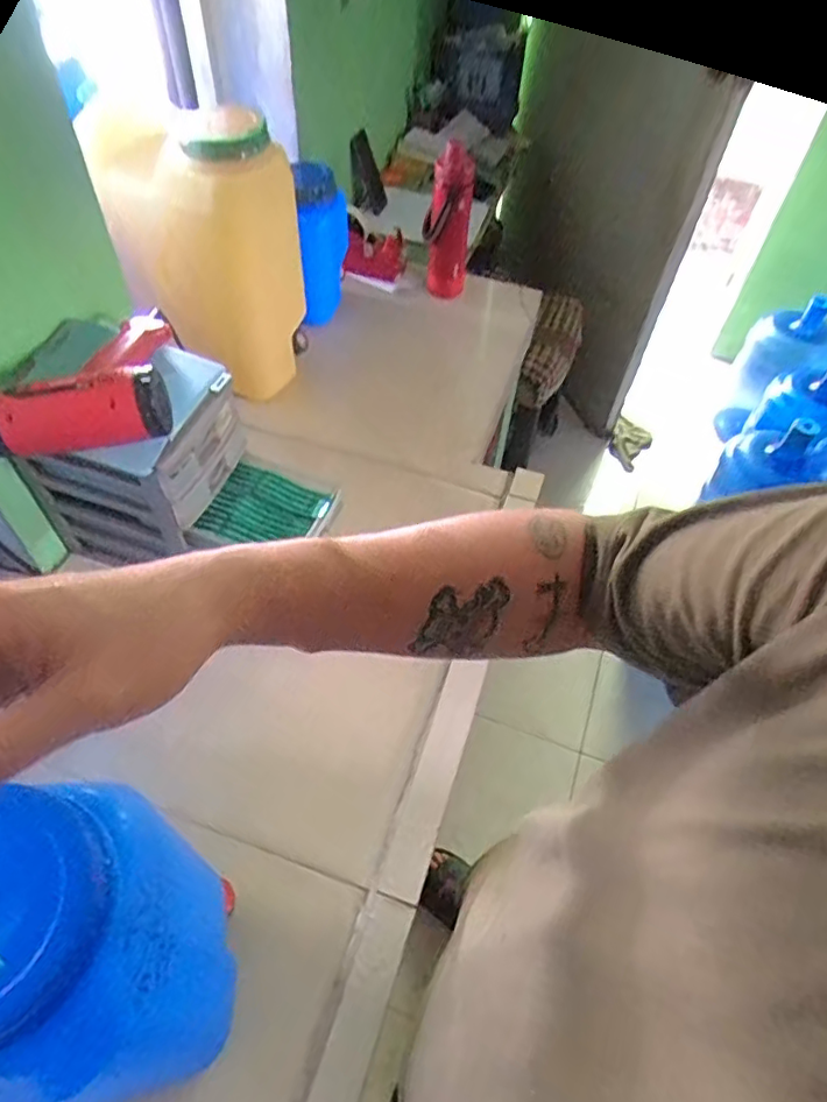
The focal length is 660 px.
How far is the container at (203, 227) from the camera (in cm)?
99.7
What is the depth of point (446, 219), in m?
1.194
